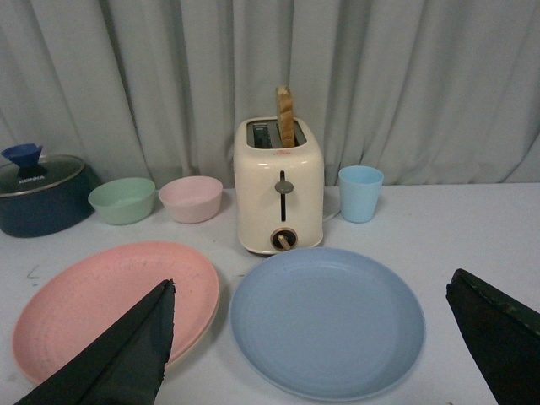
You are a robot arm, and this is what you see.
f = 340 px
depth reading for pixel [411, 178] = 0.71 m.
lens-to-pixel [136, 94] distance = 0.61 m.
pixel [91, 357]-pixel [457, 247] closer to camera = Pixel [91, 357].
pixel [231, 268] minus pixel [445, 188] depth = -0.19 m.
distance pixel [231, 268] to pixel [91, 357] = 0.45 m.
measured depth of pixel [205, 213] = 0.62 m.
